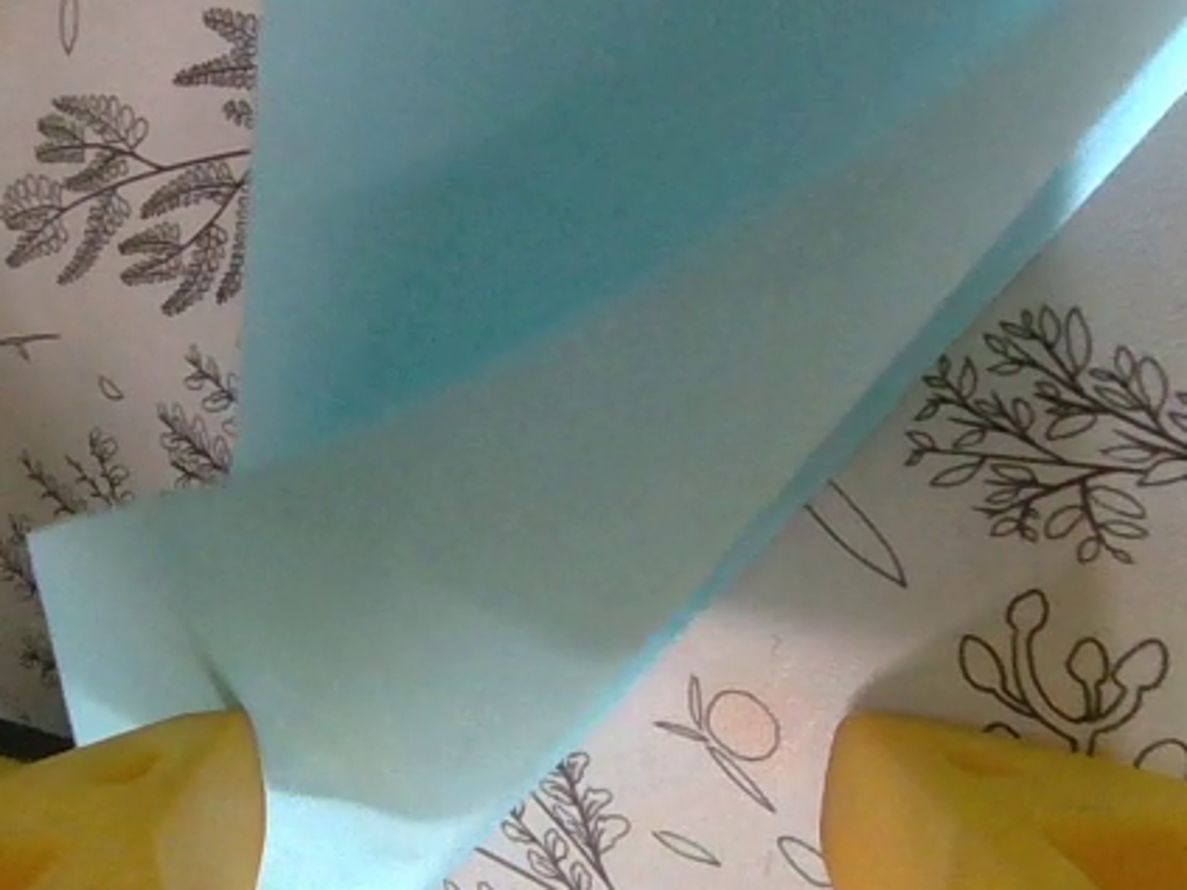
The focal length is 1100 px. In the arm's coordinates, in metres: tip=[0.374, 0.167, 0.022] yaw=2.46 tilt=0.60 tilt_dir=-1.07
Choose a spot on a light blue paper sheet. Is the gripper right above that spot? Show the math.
Light blue paper sheet: at (688, 77)
Spot straight below the gripper: (612, 706)
Gap right in the image ~ 0.009 m
Gap up in the image ~ 0.056 m
Image right, in the arm's axes = (cos(yaw), sin(yaw)) = (cos(2.46), sin(2.46)) = (-0.777, 0.630)
Image up, in the arm's axes = (-sin(yaw), cos(yaw)) = (-0.630, -0.777)
Move = gap right * image right + gap up * image up = 0.009 * (-0.777, 0.630) + 0.056 * (-0.630, -0.777) = (-0.042, -0.038) m
Target = tip + move = (0.374, 0.167) + (-0.042, -0.038) = (0.332, 0.129) m
Length of the move = sqrt((-0.042)**2 + (-0.038)**2) = 0.057 m
Lined up (within 0.02 m)? 0.057 >= 0.02, so no
